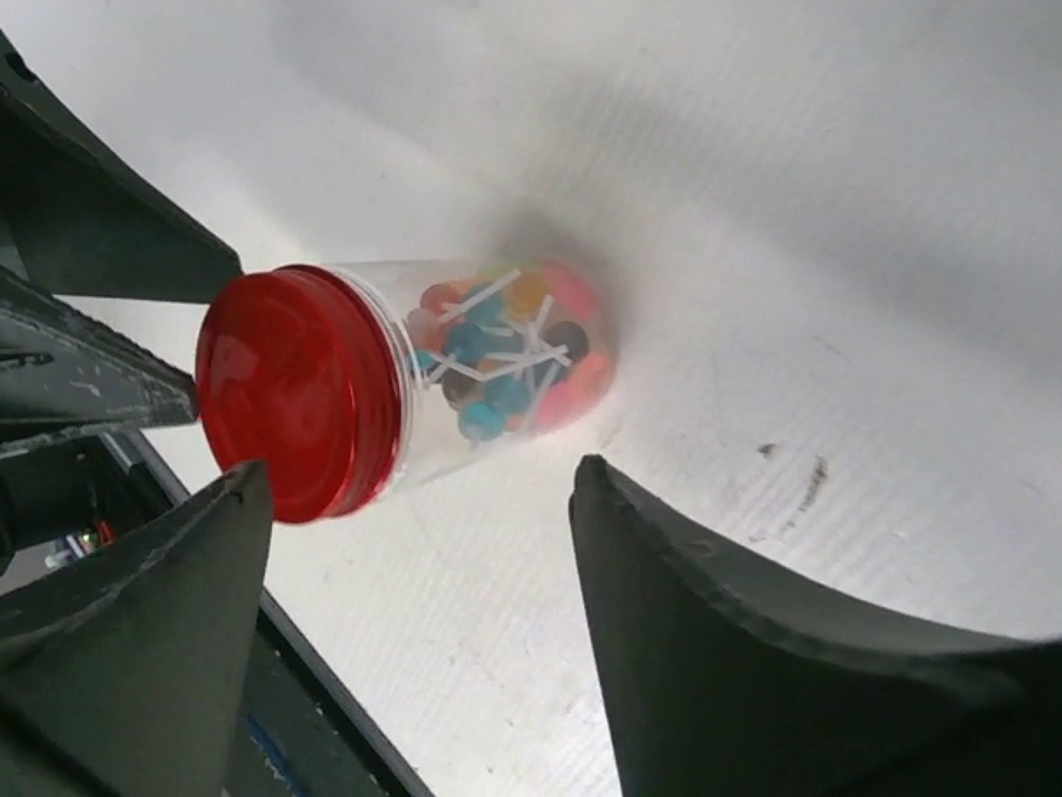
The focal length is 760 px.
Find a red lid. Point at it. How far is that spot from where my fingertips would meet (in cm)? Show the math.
Where the fingertips would meet: at (422, 475), depth ~ 14.9 cm
Red lid: at (295, 368), depth ~ 16.7 cm
Forward = object depth - fingertip depth = 16.7 - 14.9 = 1.8 cm
Right of the fingertips ~ -2.8 cm
Down from the fingertips ~ -2.1 cm
Distance = sqrt(forward**2 + right**2 + down**2) = sqrt(1.8**2 + (-2.8)**2 + (-2.1)**2) = 3.9 cm
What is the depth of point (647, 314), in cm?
24.8
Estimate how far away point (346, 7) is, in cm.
31.1
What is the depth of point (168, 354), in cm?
44.1
